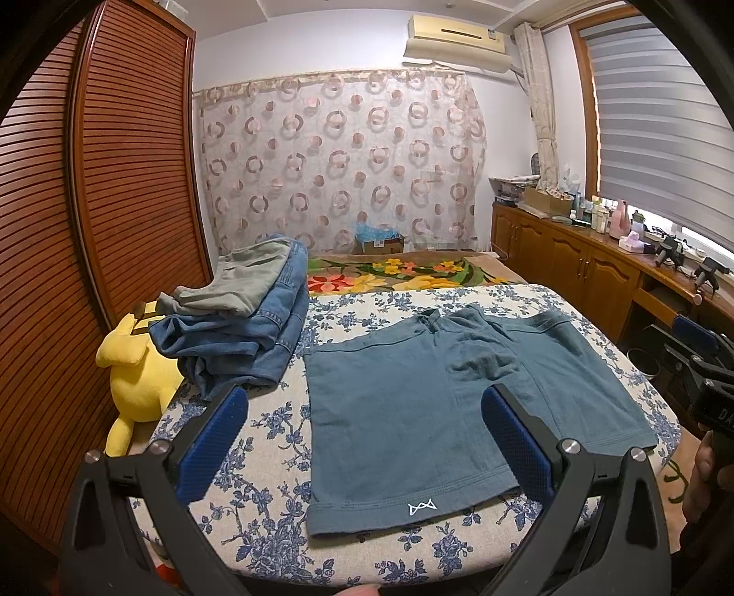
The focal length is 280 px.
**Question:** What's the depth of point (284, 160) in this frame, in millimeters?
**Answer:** Around 1854mm.

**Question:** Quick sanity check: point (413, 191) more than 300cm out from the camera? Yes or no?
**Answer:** no

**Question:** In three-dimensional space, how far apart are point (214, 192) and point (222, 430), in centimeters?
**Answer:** roughly 233.7cm

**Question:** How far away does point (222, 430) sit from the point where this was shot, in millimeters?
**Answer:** 82mm, roughly.

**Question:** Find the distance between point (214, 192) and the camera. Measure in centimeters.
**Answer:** Somewhere near 188.6cm.

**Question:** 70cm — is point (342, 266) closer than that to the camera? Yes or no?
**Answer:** no

